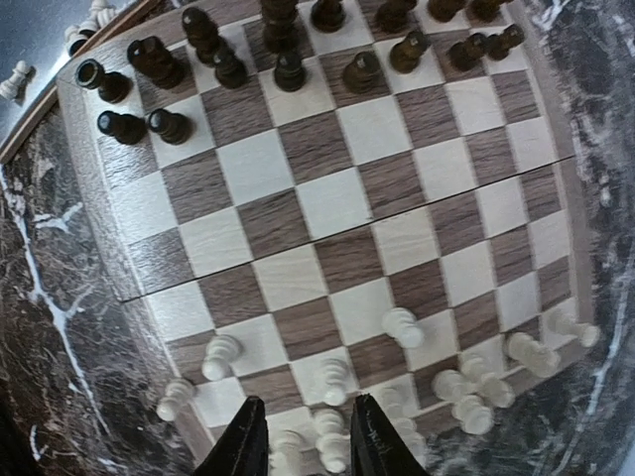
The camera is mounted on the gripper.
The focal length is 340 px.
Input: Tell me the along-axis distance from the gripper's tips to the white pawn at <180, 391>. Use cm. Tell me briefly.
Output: Something like 4.9 cm.
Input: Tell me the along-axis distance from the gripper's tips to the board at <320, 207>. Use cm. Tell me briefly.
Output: Something like 9.1 cm.
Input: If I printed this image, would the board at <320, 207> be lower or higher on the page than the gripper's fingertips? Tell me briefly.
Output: The board at <320, 207> is higher in the image.
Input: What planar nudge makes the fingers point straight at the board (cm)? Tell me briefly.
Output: 0.5 cm right and 3.0 cm up should do it.
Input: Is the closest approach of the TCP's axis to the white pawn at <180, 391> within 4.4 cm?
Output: no
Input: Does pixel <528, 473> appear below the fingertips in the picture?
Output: Yes.
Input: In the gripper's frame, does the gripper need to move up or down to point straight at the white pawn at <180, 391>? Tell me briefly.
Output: Go down.
